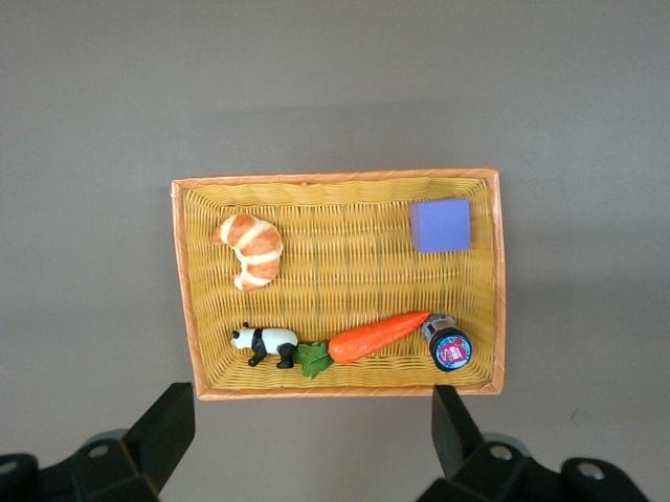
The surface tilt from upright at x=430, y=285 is 89 deg.
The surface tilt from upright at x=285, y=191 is 27 deg.
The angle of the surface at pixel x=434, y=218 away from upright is 89 deg.
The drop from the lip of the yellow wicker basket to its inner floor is 0.06 m.
